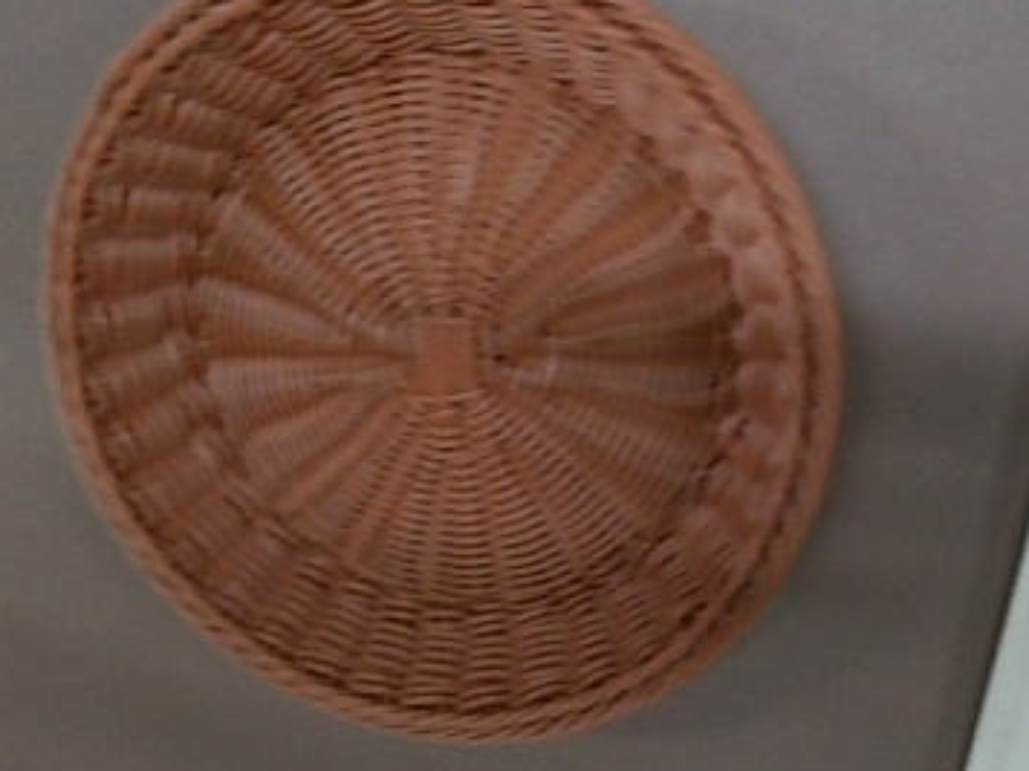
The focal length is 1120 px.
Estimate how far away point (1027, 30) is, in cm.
37.8
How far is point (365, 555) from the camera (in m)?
0.470
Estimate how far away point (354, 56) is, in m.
0.398
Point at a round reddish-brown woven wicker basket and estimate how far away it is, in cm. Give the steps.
Position in the image: (443, 310)
Opposite edges: (50, 333), (836, 333)
Apparent size = 836 - 50 = 786 px
Physical size ≈ 28.6 cm
Depth = focal length × physical size / apparent size = 1120 × 28.6 / 786 = 40.8 cm
